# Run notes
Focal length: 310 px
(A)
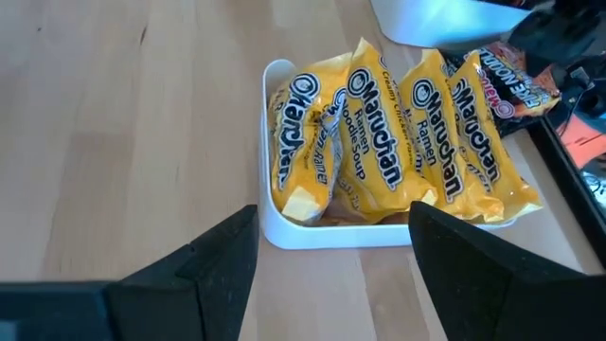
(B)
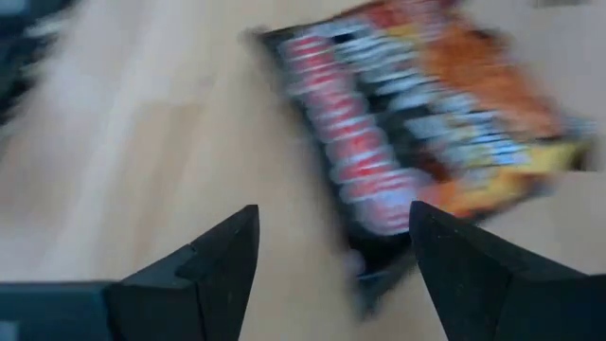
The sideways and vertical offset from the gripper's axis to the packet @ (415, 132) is 0.040 m right and 0.022 m up.
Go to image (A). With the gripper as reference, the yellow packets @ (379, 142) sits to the right.
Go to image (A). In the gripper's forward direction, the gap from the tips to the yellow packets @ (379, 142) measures 0.110 m.
